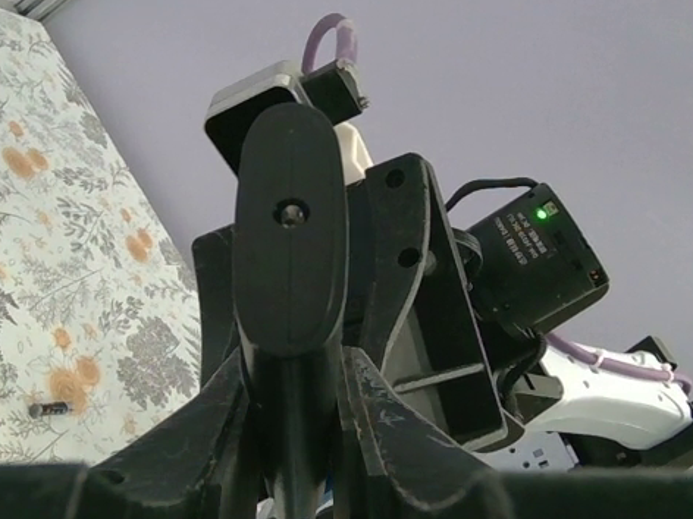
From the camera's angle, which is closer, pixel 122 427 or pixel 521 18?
pixel 122 427

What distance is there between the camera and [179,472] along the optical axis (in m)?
0.073

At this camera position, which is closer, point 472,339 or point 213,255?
point 472,339

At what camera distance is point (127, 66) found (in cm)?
89.8

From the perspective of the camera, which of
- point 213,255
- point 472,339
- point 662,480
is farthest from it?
point 213,255

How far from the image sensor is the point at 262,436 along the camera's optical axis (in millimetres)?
103

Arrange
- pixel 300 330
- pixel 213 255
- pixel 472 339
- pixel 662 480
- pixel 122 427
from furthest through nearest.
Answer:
pixel 122 427 → pixel 213 255 → pixel 472 339 → pixel 300 330 → pixel 662 480

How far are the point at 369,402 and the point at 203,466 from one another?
3.5cm

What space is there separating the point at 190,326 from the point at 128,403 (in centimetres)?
20.7

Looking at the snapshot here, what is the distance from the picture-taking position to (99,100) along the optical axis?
0.909 m

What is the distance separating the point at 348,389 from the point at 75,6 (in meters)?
0.958

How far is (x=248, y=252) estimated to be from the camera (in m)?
0.081

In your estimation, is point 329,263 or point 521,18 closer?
point 329,263

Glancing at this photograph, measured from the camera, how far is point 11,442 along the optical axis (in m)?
0.451

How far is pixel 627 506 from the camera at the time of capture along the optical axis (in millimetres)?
33

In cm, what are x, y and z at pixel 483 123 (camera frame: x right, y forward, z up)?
(17.8, 84.1, 17.7)

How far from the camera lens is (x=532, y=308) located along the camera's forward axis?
29.2cm

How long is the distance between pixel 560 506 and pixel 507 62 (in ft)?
2.819

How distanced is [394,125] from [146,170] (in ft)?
1.196

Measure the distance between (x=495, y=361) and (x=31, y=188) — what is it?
1.747 feet

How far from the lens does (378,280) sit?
0.200 metres

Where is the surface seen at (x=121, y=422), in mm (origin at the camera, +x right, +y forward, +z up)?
(-212, 577, -154)

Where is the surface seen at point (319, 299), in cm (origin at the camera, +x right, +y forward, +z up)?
(-0.3, 7.9, -0.5)
